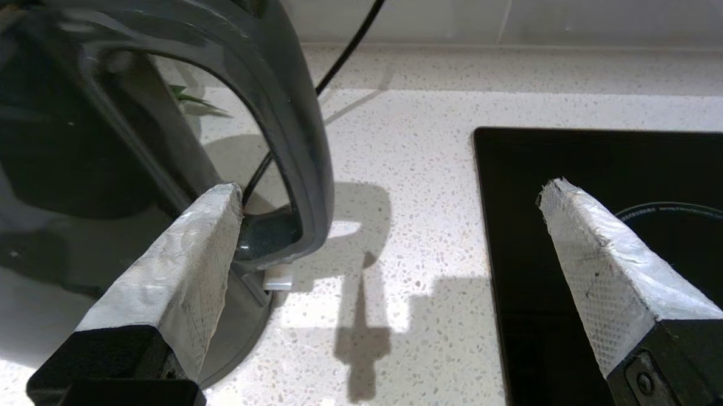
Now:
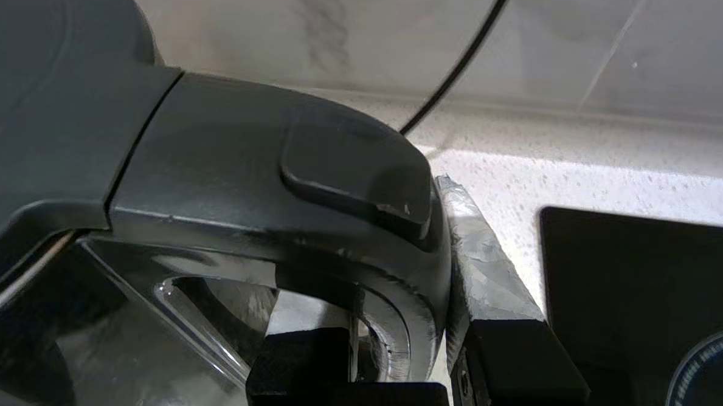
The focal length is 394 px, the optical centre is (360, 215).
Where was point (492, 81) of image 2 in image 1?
[420, 19]
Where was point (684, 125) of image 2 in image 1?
[587, 48]
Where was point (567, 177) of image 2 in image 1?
[496, 104]
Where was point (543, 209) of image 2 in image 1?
[476, 130]
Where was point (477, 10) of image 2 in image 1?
out of view
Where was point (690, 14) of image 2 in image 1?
out of view
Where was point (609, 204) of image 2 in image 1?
[532, 122]
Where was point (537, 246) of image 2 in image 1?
[473, 160]
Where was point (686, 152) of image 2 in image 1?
[592, 73]
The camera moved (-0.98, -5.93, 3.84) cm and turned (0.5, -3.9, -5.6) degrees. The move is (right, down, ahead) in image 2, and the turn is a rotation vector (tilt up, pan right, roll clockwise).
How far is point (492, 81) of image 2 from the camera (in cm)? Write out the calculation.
Match in image 1: (420, 19)
Lens distortion: small
Without the rotation = (420, 19) rotated by (-0.5, 3.9, 5.6) degrees = (466, 29)
Shift in y = 29 − 81 = -52 px
Pixels from centre = 29 − 215 = -186 px
Depth = (focal length × move down − pixels from centre × move ahead) / shift = (394 × (-5.93) − (-186) × 3.84) / (-52) = (-2336.42 − (-714.24)) / (-52) = -1622.18 / (-52) = 31.2 cm
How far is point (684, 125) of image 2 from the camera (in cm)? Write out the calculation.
Match in image 1: (587, 48)
Lens distortion: small
Without the rotation = (587, 48) rotated by (-0.5, 3.9, 5.6) degrees = (639, 70)
Shift in y = 70 − 125 = -55 px
Pixels from centre = 70 − 215 = -145 px
Depth = (focal length × move down − pixels from centre × move ahead) / shift = (394 × (-5.93) − (-145) × 3.84) / (-55) = (-2336.42 − (-556.8)) / (-55) = -1779.62 / (-55) = 32.4 cm
